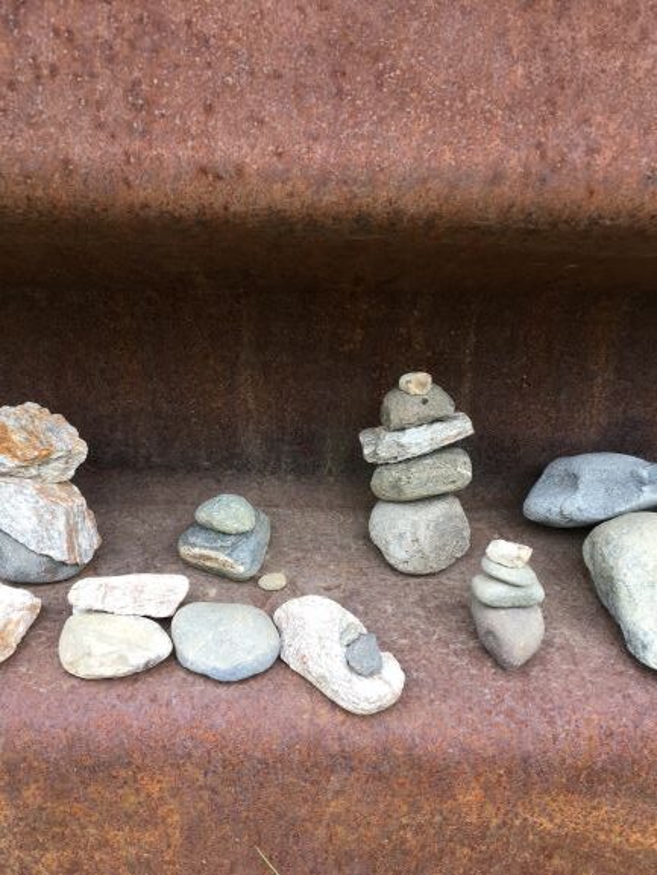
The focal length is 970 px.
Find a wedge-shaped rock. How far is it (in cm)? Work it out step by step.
Pixel: (328, 654)
Edges: (281, 605), (389, 707)
Size in pixels = sqrt((389 - 281)**2 + (707 - 605)**2) = 149 px
Real size ~ 9.9 cm
Distance = focal length * real size / size in pixels = 970 * 9.9 / 149 = 64.4 cm
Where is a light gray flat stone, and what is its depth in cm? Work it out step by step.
Pixel: (111, 645)
Edges: (59, 646), (170, 643)
Size in pixels = sqrt((170 - 59)**2 + (646 - 643)**2) = 111 px
Real size ~ 7.4 cm
Distance = focal length * real size / size in pixels = 970 * 7.4 / 111 = 64.7 cm
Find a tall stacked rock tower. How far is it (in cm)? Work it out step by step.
Pixel: (419, 476)
Edges: (416, 373), (421, 573)
Size in pixels = sqrt((421 - 416)**2 + (573 - 373)**2) = 200 px
Real size ~ 15.6 cm
Distance = focal length * real size / size in pixels = 970 * 15.6 / 200 = 75.7 cm
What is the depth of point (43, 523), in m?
0.722
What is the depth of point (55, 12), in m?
0.588
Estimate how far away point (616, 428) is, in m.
0.867
